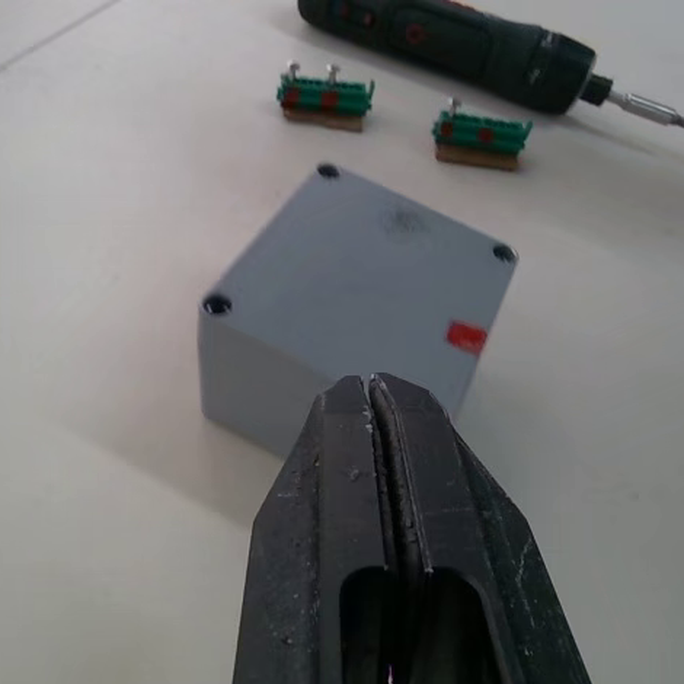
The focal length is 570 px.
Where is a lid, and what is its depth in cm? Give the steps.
Pixel: (392, 264)
Edges: (258, 237), (483, 341)
Size in the image = √((483 − 258)² + (341 − 237)²) = 248 px
True size ≈ 7.0 cm
Depth = focal length × true size ÷ size in the image = 570 × 7.0 ÷ 248 = 16.1 cm
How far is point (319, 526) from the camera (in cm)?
6.2
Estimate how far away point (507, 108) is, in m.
0.33
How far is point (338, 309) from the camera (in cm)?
15.6
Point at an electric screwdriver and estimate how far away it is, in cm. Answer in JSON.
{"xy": [459, 53], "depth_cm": 31.2}
